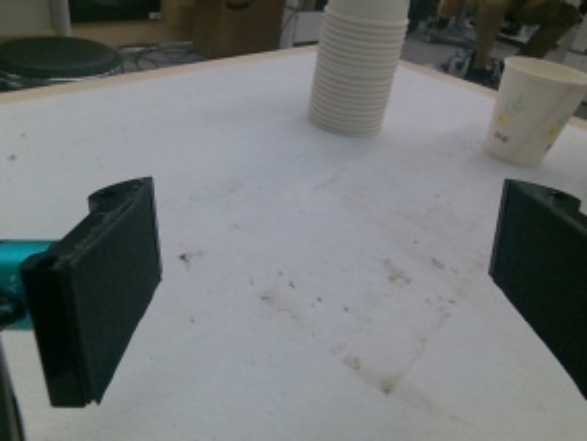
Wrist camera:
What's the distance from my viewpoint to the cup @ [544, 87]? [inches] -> 14.3
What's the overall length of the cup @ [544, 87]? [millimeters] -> 100
